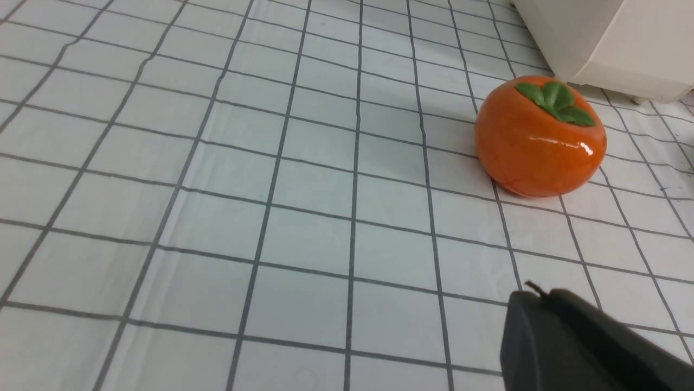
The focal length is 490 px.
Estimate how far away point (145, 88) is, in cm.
28.8
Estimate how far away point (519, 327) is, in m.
0.104
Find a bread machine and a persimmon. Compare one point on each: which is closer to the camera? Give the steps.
Bread machine: at (612, 38), depth: about 37.4 cm
Persimmon: at (540, 136), depth: about 27.5 cm
Depths: 27.5 < 37.4
Closer to the camera: persimmon
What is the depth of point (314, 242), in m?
0.242
